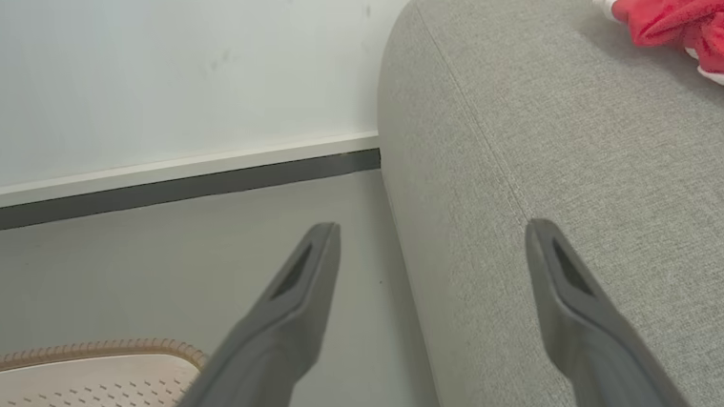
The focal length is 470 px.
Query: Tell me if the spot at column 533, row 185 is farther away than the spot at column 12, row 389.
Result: no
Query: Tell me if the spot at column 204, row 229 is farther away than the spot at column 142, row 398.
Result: yes
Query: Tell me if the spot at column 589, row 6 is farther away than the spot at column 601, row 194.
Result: yes
